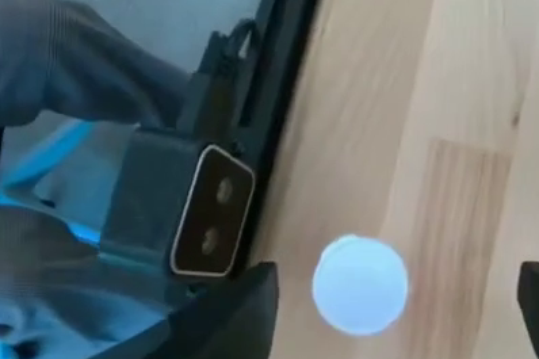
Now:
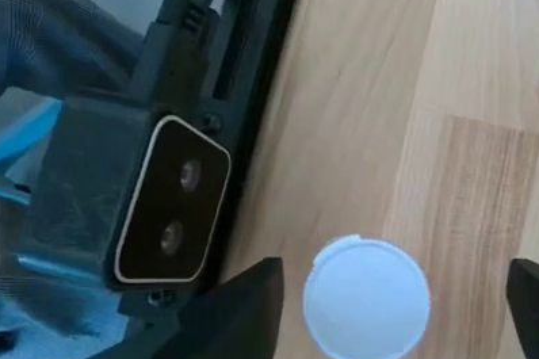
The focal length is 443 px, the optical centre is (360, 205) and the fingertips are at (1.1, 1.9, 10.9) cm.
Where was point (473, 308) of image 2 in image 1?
[456, 302]
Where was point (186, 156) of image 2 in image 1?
[221, 176]
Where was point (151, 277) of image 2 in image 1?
[195, 270]
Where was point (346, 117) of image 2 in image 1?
[349, 139]
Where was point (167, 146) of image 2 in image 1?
[208, 169]
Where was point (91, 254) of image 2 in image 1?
[154, 251]
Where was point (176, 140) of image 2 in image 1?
[215, 164]
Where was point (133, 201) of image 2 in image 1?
[184, 211]
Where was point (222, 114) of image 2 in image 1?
[247, 139]
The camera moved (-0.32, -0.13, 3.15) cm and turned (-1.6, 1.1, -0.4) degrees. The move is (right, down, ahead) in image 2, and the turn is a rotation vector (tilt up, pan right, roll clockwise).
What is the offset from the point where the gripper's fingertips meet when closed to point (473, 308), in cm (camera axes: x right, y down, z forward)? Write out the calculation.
Same point in image 1: (456, 302)
Lens distortion: small
Without the rotation = (456, 302) rotated by (1.6, -1.1, 0.4) degrees = (446, 289)
Disparity in x = 446 − 473 = -27 px
Pixels from centre = 446 − 360 = 86 px
Depth = (focal length × move right − pixels from centre × move ahead) ÷ disparity = (443 × (-0.32) − 86 × 3.15) ÷ (-27) = (-141.76 − 270.9) ÷ (-27) = -412.66 ÷ (-27) = 15.3 cm
Right of the camera = (x − centre x) × depth ÷ focal length = (473 − 360) × 15.3 ÷ 443 = 3.9 cm
Down from the camera = (y − centre y) × depth ÷ focal length = (308 − 205) × 15.3 ÷ 443 = 3.6 cm
Offset = (right, down, depth) − fingertips = (3.9, 3.6, 15.3) − (1.1, 1.9, 10.9) = (2.8, 1.7, 4.4) cm
Is that point where the fingertips would close? no
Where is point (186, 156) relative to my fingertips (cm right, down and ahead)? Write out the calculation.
Same point in image 1: (221, 176)
Lens distortion: small
Without the rotation = (221, 176) rotated by (1.6, -1.1, 0.4) degrees = (212, 162)
Disparity in x = 212 − 186 = 26 px
Pixels from centre = 212 − 360 = -148 px
Depth = (focal length × move right − pixels from centre × move ahead) ÷ disparity = (443 × (-0.32) − (-148) × 3.15) ÷ 26 = (-141.76 − (-466.2)) ÷ 26 = 324.44 ÷ 26 = 12.5 cm
Right of the camera = (x − centre x) × depth ÷ focal length = (186 − 360) × 12.5 ÷ 443 = -4.9 cm
Down from the camera = (y − centre y) × depth ÷ focal length = (156 − 205) × 12.5 ÷ 443 = -1.4 cm
Offset = (right, down, depth) − fingertips = (-4.9, -1.4, 12.5) − (1.1, 1.9, 10.9) = (-6.0, -3.3, 1.6) cm
Is that point where the fingertips would close? no
